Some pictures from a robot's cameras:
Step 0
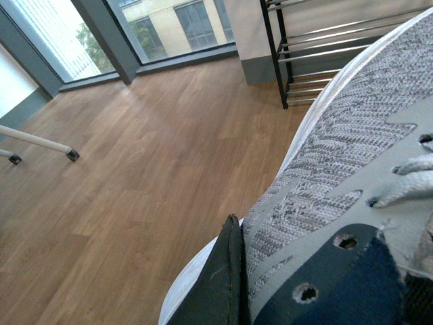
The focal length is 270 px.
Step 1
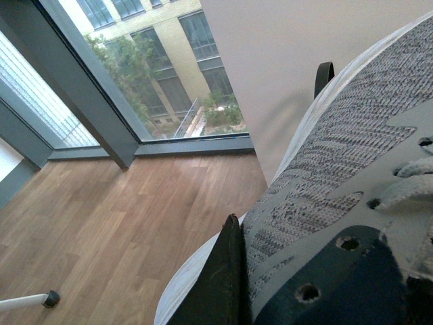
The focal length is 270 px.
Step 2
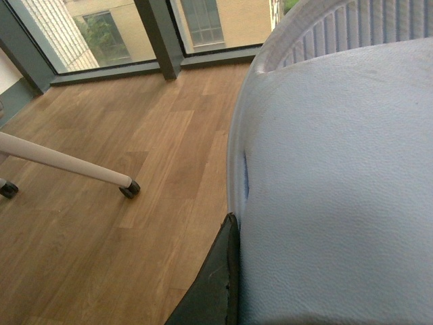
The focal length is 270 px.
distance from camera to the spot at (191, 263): 0.612 m
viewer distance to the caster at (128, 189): 0.789 m
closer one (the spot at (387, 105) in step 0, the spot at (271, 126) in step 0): The spot at (387, 105) in step 0
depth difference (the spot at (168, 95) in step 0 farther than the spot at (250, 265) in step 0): 1.437 m
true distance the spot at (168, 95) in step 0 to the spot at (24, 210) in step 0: 0.895 m
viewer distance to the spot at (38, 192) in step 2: 0.953 m
